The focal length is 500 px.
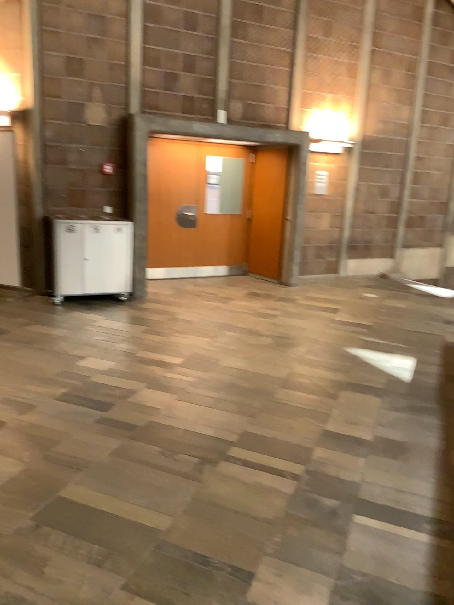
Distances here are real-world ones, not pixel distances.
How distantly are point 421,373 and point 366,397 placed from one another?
83cm

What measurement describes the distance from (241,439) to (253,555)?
97cm

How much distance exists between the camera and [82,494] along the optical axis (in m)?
2.47

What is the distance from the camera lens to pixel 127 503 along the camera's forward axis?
95.2 inches

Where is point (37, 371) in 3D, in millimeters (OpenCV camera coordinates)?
(-1487, 594, 3975)

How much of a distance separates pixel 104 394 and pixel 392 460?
1.98 metres

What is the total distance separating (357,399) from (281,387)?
569 millimetres

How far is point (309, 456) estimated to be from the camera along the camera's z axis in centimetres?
293

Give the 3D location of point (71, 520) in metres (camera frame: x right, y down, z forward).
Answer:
(-0.71, 1.02, 2.29)

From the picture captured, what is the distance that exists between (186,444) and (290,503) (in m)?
0.75

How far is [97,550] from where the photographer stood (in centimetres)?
212

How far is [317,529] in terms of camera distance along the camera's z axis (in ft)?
7.60

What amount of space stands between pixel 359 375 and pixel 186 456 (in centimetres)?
190

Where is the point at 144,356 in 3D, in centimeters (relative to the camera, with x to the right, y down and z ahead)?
(-72, 53, 441)

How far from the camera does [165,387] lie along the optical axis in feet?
12.4

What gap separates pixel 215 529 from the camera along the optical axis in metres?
2.28

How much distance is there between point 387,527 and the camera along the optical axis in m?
2.36

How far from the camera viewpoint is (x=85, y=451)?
112 inches
